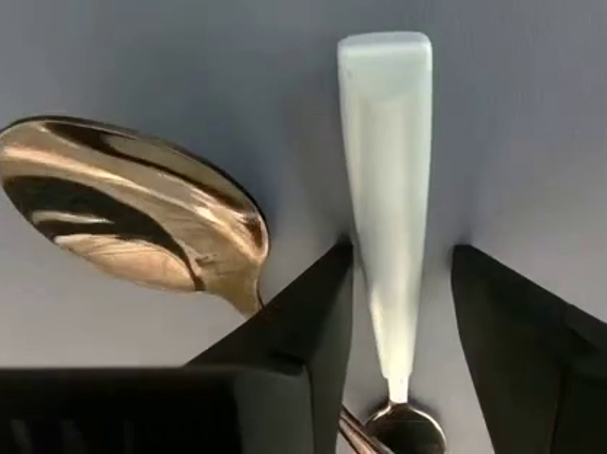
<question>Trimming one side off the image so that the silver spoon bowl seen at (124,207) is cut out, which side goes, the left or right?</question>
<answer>Left</answer>
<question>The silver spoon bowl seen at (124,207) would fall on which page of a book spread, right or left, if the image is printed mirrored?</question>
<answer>Right</answer>
